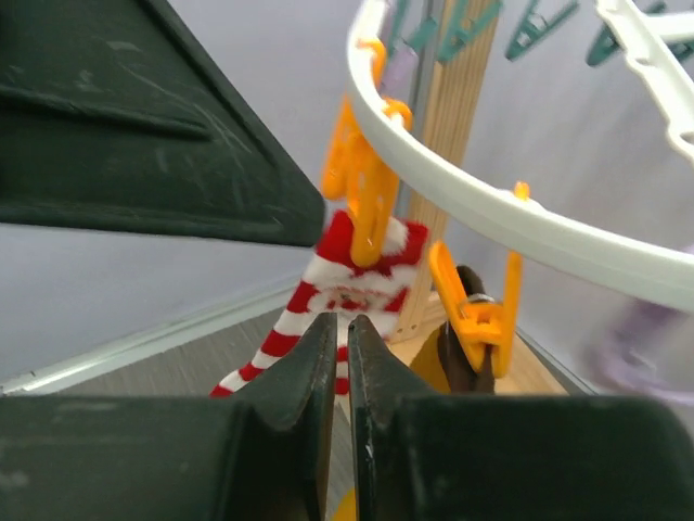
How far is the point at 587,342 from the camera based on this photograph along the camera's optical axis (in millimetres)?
598

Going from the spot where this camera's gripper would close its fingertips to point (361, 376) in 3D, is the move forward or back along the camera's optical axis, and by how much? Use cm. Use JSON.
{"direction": "back", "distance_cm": 5.5}

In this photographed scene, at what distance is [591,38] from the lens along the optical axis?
1.595 ft

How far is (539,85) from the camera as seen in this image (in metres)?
0.555

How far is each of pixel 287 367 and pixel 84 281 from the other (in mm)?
598

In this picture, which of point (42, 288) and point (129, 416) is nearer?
point (129, 416)

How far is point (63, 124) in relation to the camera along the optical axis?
0.094 m

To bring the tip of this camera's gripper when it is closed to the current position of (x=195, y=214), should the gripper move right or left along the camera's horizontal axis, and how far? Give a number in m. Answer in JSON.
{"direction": "left", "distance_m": 0.032}

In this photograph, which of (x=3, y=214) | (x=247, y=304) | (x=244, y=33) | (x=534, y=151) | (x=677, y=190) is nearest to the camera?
(x=3, y=214)

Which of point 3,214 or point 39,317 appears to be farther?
point 39,317

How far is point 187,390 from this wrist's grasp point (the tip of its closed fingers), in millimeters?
482

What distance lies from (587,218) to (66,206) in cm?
57.3

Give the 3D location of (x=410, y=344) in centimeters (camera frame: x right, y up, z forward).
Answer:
(8.6, -11.5, 63.8)

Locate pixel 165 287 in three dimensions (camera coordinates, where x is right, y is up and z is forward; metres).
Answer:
(-0.260, -0.038, 0.670)

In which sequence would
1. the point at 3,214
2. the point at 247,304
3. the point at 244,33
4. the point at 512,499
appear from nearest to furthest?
the point at 512,499, the point at 3,214, the point at 244,33, the point at 247,304

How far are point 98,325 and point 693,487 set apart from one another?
28.36 inches

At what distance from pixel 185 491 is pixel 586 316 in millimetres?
642

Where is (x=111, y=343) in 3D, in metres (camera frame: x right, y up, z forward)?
(-0.330, -0.116, 0.653)

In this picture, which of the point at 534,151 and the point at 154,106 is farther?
the point at 534,151

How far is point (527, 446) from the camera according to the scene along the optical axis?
3.2 centimetres

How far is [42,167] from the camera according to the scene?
92 millimetres

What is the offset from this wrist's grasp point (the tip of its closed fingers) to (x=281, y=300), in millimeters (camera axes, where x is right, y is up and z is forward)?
(-99, -41, 572)

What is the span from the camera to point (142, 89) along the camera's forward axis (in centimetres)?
9.9

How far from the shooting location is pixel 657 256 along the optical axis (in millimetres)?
115

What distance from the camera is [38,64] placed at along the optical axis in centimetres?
9.2
